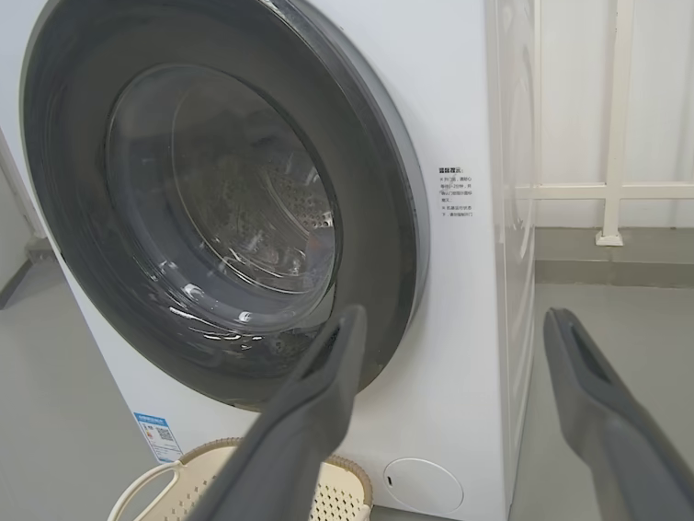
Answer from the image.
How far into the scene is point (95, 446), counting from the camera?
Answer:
91.3 cm
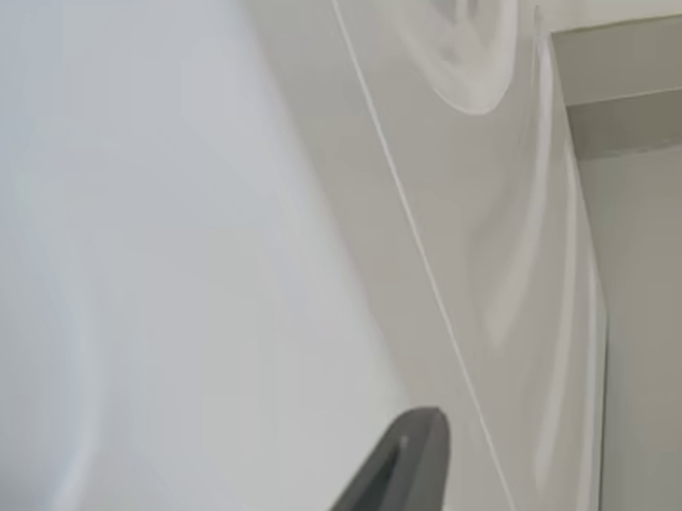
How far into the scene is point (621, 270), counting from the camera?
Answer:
77.3 cm
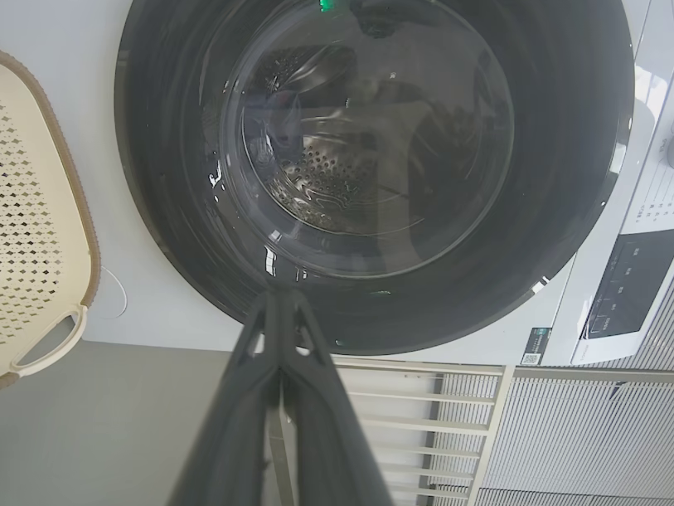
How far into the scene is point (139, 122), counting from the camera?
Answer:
37.3 cm
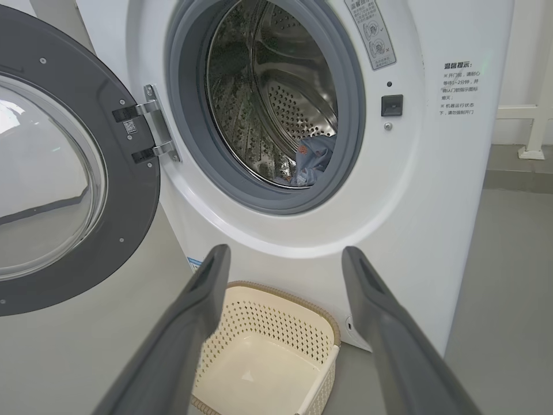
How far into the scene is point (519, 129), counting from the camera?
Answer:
89.5 cm
